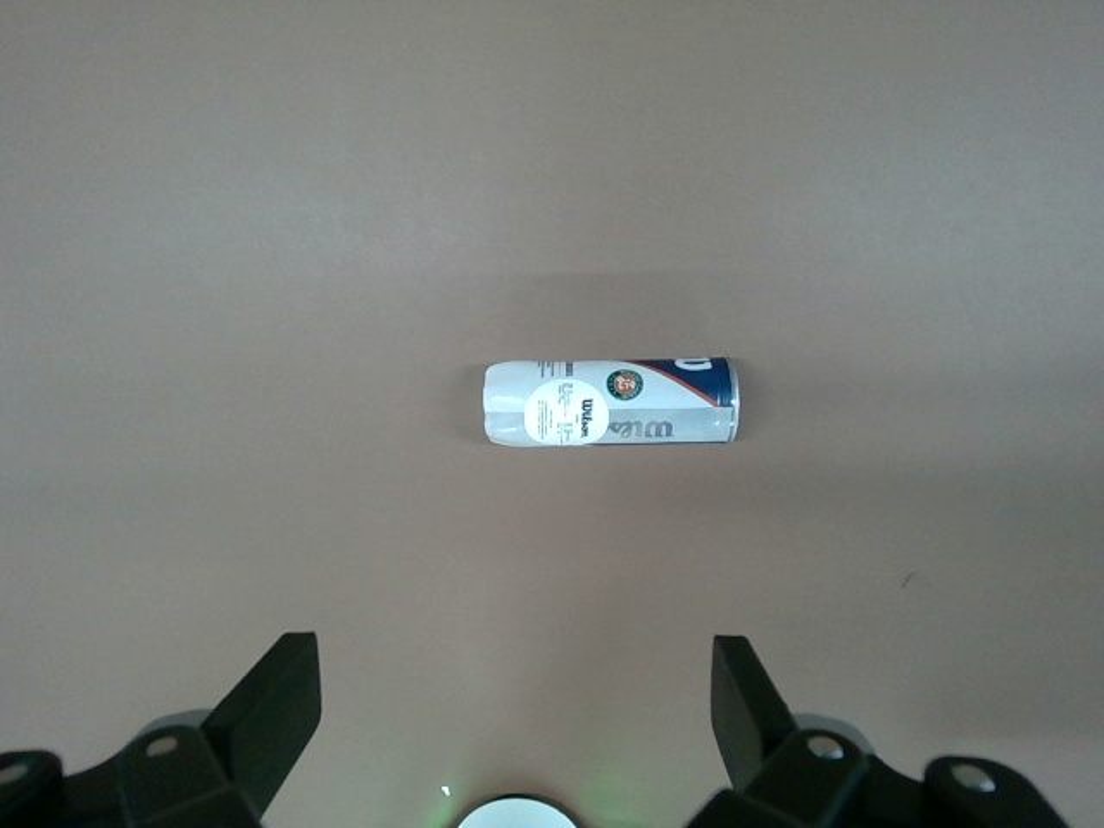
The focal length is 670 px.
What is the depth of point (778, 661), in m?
0.68
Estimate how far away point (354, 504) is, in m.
0.65
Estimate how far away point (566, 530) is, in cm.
65.3
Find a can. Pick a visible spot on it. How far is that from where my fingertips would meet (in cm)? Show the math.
Where the fingertips would meet: pixel (515, 674), depth ≈ 16.4 cm
Can: pixel (599, 401), depth ≈ 55.8 cm
Ahead = object depth - fingertip depth = 55.8 - 16.4 = 39.4 cm
Right of the fingertips ≈ 4.5 cm
Down from the fingertips ≈ -7.9 cm
Straight-line distance = √(ahead² + right² + down²) = √(39.4² + 4.5² + (-7.9)²) = 40.4 cm
